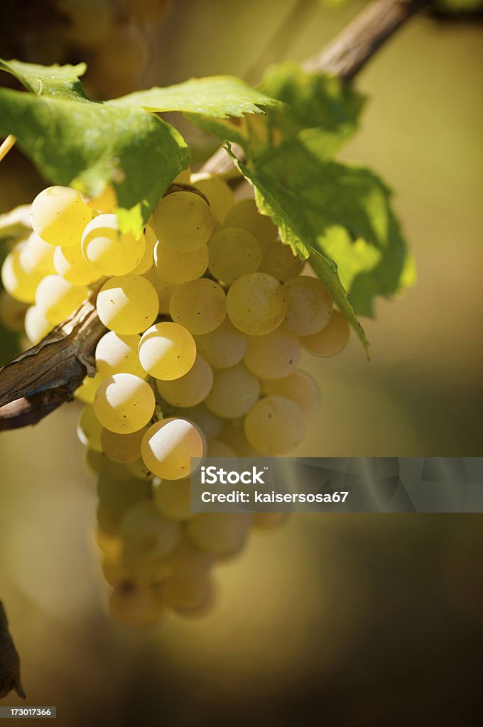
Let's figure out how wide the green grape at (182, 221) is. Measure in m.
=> 0.015m
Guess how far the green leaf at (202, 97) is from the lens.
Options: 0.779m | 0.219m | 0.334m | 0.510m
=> 0.219m
